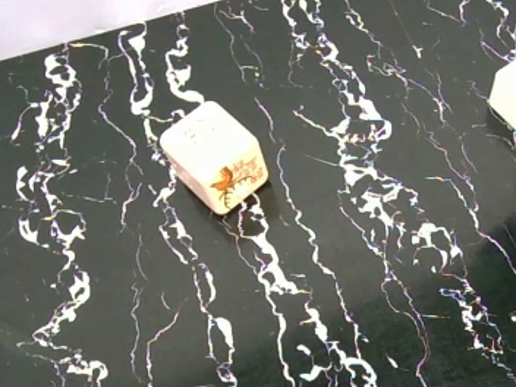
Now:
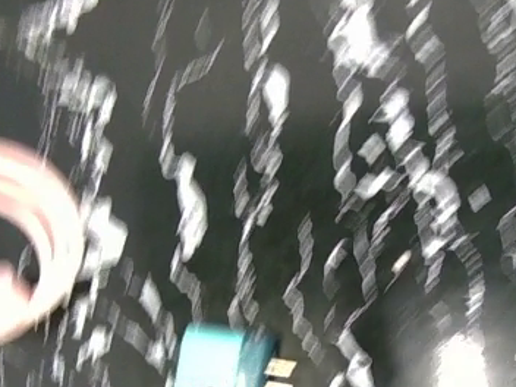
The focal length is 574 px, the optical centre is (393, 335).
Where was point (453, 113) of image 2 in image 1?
[360, 304]
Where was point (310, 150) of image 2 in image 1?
[259, 356]
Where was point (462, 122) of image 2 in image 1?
[368, 309]
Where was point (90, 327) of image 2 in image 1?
out of view
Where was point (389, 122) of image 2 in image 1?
[314, 323]
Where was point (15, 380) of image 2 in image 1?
out of view
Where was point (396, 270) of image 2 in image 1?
out of view
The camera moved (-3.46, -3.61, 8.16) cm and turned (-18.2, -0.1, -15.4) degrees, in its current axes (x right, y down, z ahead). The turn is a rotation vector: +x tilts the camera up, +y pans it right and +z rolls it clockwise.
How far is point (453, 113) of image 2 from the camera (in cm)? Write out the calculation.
Match in image 1: (360, 304)
Lens distortion: small
Corrected for the turn = (360, 304) rotated by (18.2, 0.1, 15.4) degrees = (394, 105)
Parallax in x = 394 - 453 = -59 px
Pixels from centre = 394 - 393 = 1 px
Depth = (focal length * move right - pixels from centre * move ahead) / parallax = (574 * (-3.46) - 1 * 8.16) / (-59) = (-1986.04 - 8.16) / (-59) = -1994.2 / (-59) = 33.8 cm
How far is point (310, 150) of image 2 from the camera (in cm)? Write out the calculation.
Match in image 1: (259, 356)
Lens distortion: small
Corrected for the turn = (259, 356) rotated by (18.2, 0.1, 15.4) degrees = (278, 133)
Parallax in x = 278 - 310 = -32 px
Pixels from centre = 278 - 393 = -115 px
Depth = (focal length * move right - pixels from centre * move ahead) / parallax = (574 * (-3.46) - (-115) * 8.16) / (-32) = (-1986.04 - (-938.4)) / (-32) = -1047.64 / (-32) = 32.7 cm
